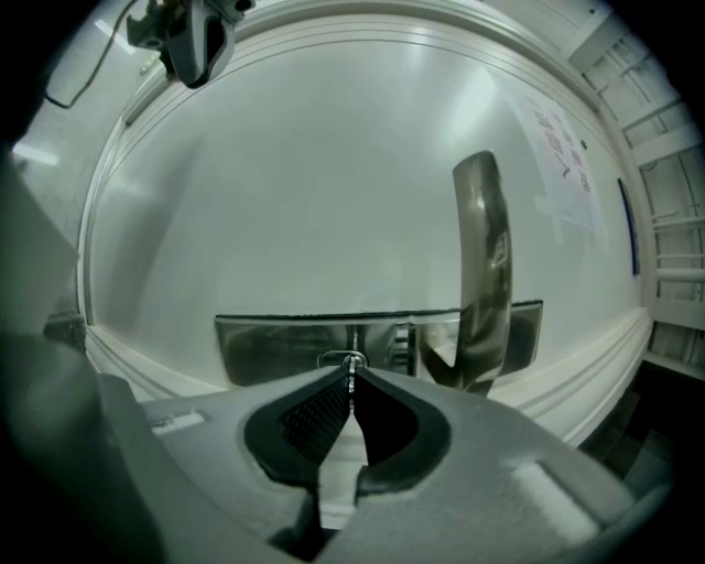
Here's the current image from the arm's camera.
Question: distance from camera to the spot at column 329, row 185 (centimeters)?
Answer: Somewhere near 12.6 centimeters.

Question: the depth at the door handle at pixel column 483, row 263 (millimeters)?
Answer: Maybe 60 millimeters.

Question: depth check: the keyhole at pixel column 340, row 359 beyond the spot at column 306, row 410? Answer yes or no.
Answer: Yes.

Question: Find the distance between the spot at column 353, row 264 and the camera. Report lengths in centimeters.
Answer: Roughly 12.7 centimeters from the viewpoint.

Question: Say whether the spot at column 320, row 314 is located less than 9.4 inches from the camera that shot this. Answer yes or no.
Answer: Yes.

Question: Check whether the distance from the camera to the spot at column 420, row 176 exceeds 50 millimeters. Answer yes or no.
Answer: Yes.

